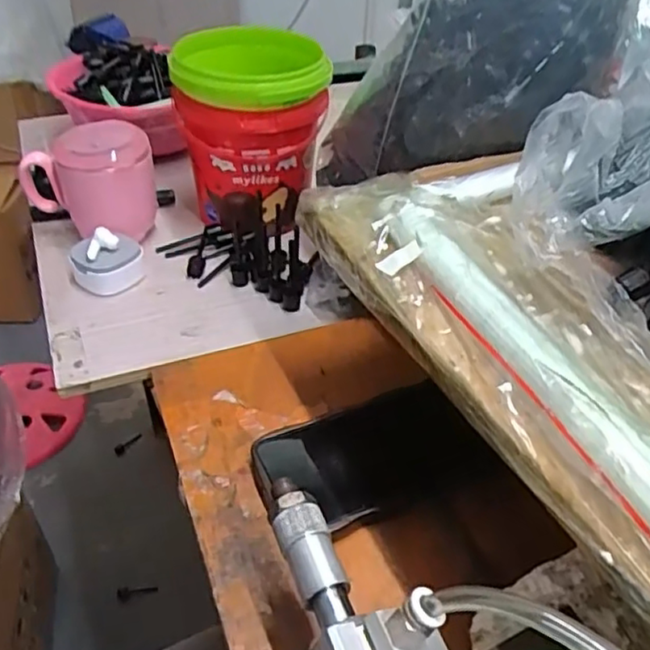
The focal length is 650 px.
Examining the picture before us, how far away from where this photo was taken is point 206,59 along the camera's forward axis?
592 mm

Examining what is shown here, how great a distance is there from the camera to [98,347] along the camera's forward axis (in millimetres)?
490

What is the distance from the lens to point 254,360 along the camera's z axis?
1.571ft

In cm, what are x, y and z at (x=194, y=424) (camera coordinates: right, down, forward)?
(-8.6, 6.6, 42.9)

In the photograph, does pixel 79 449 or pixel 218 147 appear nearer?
pixel 218 147

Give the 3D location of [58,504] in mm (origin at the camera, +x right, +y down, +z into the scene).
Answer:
(-501, 337, 1216)

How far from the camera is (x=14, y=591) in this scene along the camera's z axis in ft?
2.717

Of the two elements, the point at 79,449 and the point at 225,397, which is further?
the point at 79,449

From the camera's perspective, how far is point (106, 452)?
129.6 centimetres

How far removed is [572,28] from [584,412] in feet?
1.105

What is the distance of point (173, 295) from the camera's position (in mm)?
544

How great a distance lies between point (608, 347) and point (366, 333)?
0.228m

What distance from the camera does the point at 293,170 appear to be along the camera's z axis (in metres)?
0.571

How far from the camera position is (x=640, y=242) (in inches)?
13.55

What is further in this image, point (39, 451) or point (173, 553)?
point (39, 451)

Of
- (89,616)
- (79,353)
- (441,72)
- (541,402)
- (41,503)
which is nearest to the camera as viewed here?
(541,402)

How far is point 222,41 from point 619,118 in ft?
1.282

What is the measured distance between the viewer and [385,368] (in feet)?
1.516

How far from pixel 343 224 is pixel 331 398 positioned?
13.1 centimetres

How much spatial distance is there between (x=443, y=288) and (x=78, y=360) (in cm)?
29.0

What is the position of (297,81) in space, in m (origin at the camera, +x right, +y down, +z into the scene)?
(-0.022, -0.196, 0.519)

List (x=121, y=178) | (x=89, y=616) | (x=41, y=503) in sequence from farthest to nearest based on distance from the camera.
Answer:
(x=41, y=503) > (x=89, y=616) > (x=121, y=178)

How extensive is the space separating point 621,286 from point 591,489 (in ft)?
0.381
